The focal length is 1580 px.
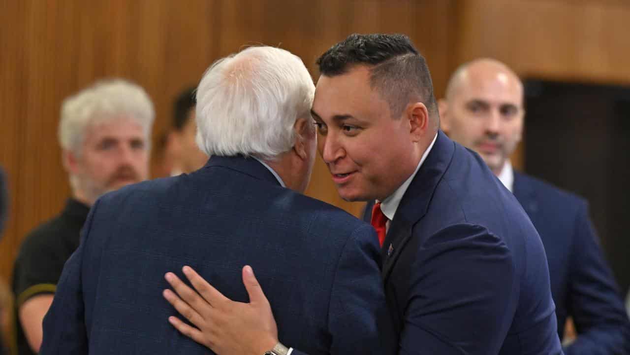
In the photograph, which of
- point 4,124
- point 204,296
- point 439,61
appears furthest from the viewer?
point 439,61

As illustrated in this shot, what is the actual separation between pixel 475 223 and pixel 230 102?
68cm

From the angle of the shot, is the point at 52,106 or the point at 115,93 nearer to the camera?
the point at 115,93

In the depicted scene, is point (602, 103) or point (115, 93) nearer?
point (115, 93)

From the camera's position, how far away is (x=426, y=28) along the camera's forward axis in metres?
10.7

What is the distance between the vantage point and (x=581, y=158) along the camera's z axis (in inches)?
442

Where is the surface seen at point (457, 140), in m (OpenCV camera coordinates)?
(0.63, -0.16, 6.97)

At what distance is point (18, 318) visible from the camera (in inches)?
232

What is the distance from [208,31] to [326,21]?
0.92 meters

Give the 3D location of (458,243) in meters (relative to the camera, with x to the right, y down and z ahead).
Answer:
(0.33, 0.15, 3.60)

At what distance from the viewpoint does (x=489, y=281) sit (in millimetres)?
3572

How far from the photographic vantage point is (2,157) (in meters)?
8.77

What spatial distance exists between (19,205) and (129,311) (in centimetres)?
532

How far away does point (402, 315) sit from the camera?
3.79m

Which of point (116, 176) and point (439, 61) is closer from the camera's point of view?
point (116, 176)

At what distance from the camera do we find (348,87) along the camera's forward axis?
12.7ft

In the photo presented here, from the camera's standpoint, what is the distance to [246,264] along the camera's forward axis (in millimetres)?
3605

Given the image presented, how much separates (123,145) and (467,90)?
1551mm

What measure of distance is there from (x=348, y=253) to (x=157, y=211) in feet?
1.74

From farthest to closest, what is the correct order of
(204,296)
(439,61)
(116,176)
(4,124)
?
(439,61) > (4,124) > (116,176) > (204,296)

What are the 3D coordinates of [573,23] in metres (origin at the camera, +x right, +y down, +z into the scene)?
(1.81, -1.07, 11.07)

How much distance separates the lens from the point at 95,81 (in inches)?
360

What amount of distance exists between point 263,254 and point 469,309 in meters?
0.48
